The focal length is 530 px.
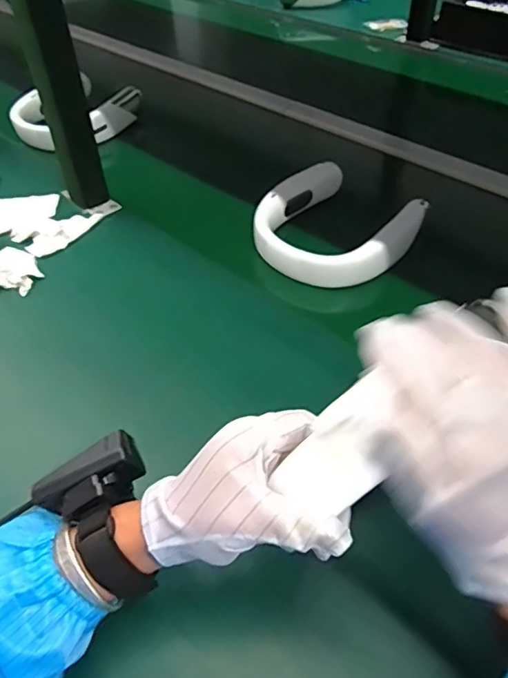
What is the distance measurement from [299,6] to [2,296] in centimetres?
126.9

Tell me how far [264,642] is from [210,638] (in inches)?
1.50

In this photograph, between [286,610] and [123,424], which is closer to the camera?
[286,610]

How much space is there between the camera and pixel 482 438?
0.819 ft

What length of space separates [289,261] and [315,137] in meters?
1.171

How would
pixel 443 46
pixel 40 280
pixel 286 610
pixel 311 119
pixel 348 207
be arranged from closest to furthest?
pixel 286 610 → pixel 40 280 → pixel 311 119 → pixel 443 46 → pixel 348 207

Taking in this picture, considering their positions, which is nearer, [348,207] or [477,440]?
[477,440]

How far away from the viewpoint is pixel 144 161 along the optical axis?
935 mm

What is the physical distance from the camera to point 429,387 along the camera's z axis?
26.7 centimetres

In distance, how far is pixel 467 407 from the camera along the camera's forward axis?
10.09 inches

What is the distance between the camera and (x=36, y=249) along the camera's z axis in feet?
2.227

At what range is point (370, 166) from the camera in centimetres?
160.2

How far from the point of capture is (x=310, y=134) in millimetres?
1644

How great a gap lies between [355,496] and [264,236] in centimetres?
42.2

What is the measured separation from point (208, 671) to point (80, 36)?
1.411m

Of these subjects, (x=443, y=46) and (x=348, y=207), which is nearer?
(x=443, y=46)

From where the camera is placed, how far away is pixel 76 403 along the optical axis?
2.159 ft

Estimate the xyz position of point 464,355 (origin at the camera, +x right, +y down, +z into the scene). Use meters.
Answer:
(0.112, 0.009, 0.278)

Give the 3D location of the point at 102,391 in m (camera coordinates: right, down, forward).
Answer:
(-0.190, 0.065, 0.659)

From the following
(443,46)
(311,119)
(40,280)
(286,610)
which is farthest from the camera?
(443,46)

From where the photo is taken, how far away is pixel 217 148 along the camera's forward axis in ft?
5.646

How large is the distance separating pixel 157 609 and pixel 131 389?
32.3cm

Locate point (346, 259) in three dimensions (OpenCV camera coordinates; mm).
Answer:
(107, -92, 613)
